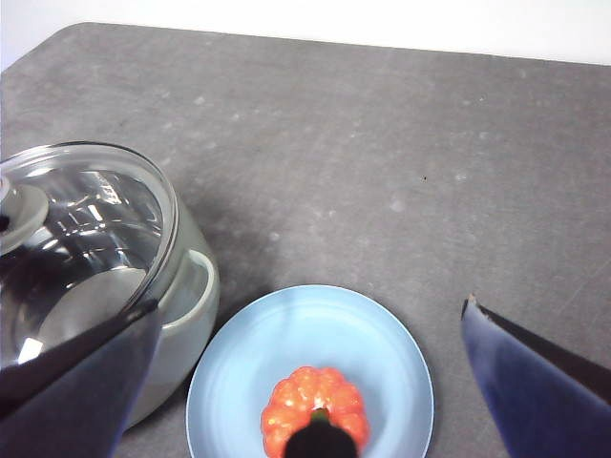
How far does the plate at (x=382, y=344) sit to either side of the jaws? Right by 6.2 cm
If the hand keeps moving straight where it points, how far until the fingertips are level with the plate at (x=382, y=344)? 20.5 cm
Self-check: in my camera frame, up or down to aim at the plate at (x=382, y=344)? Down
